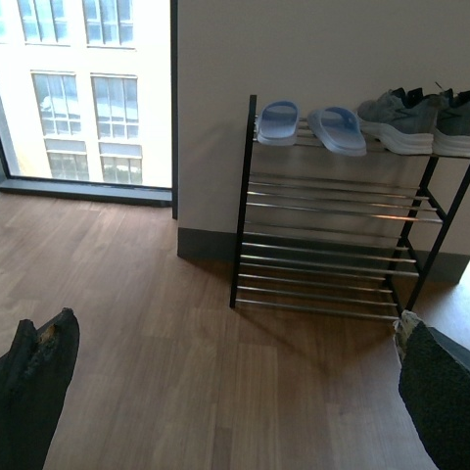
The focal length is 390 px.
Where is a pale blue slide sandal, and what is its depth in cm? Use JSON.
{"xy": [334, 124], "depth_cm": 88.5}
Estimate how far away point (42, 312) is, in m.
1.081
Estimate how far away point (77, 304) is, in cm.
111.1
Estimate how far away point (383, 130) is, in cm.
83.3
